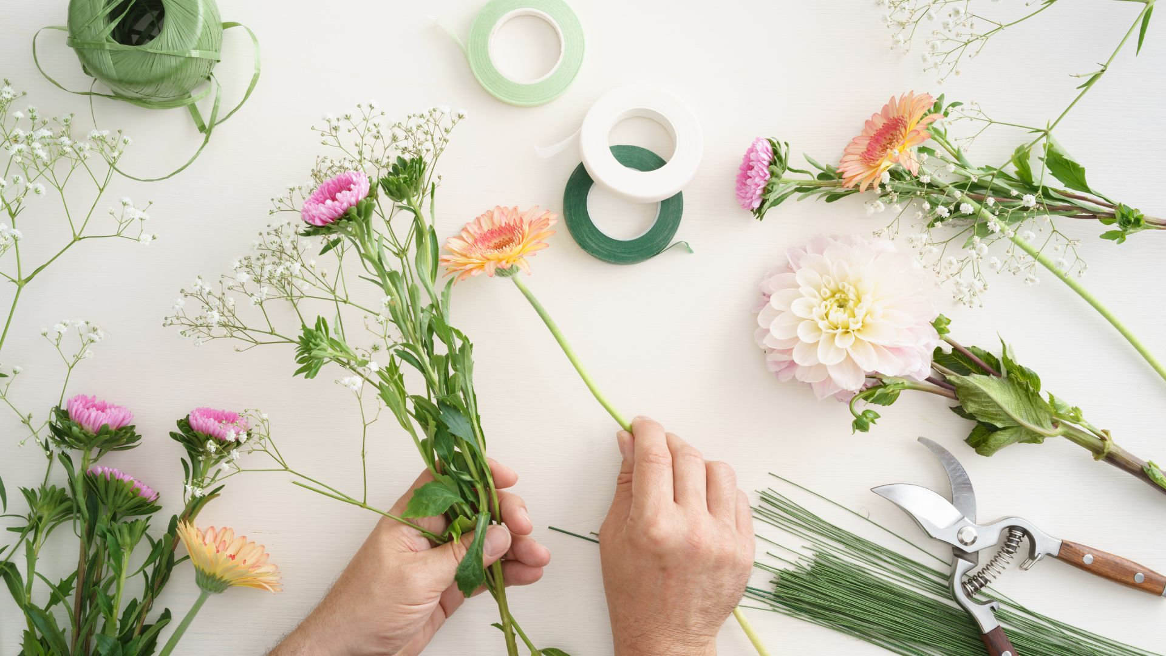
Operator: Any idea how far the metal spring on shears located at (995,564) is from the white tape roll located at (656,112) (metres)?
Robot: 0.340
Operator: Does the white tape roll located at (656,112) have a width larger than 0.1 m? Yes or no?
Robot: no
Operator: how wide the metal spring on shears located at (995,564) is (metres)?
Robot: 0.011
